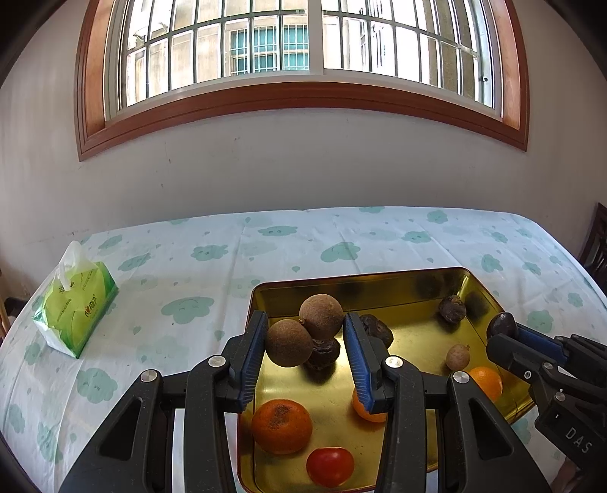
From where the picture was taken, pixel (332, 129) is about 50.4 centimeters away.
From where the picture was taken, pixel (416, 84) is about 50.9 centimeters away.
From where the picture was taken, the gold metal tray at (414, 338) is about 21.1 centimeters away.
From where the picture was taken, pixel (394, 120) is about 49.2 centimeters away.
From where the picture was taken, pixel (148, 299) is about 26.1 centimeters away.
